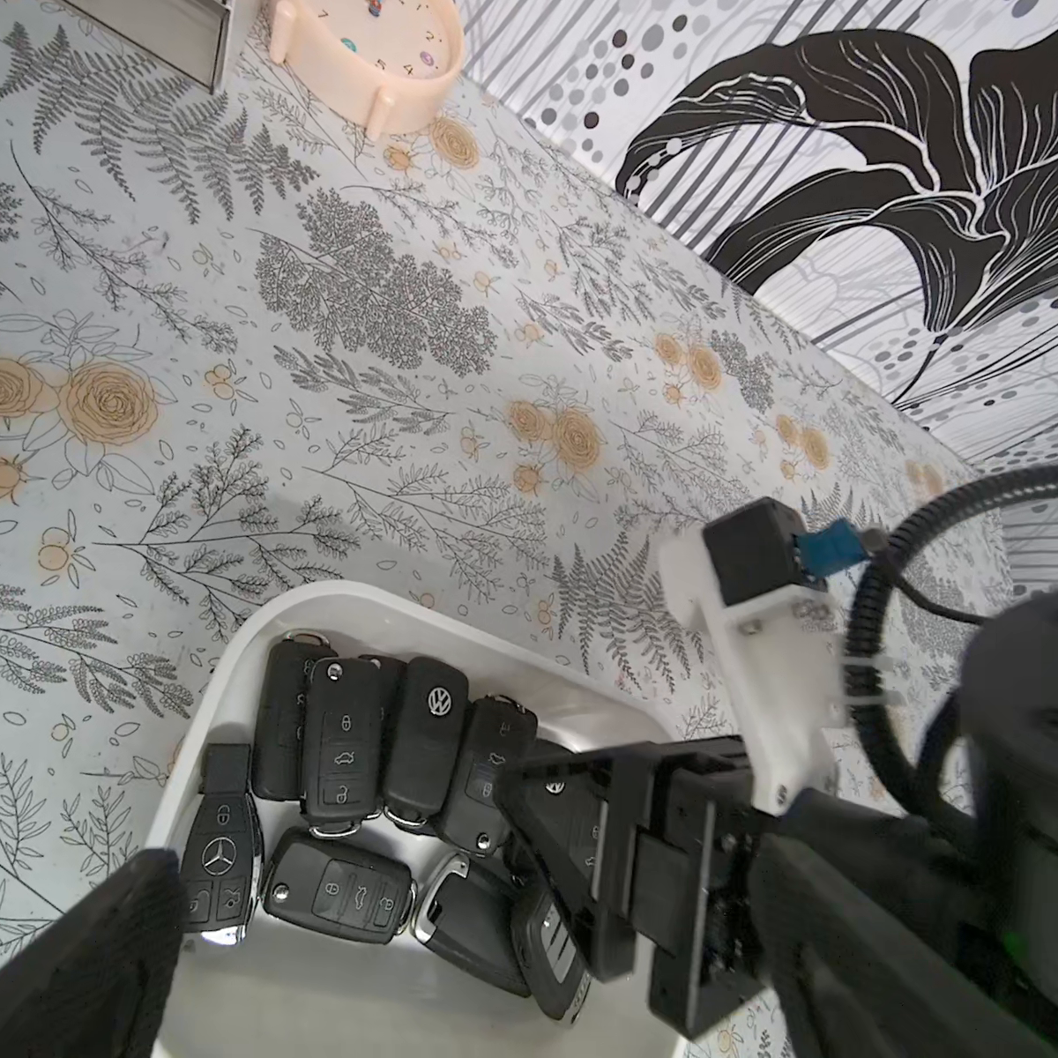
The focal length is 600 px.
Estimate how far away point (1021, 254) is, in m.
0.541
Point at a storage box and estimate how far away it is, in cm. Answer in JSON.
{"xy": [299, 994], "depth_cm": 25.8}
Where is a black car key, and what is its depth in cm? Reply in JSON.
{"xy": [339, 890], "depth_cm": 25.8}
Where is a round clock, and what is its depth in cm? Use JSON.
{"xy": [375, 56], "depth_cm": 37.7}
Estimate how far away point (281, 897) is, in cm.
24.8
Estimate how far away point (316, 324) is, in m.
0.342
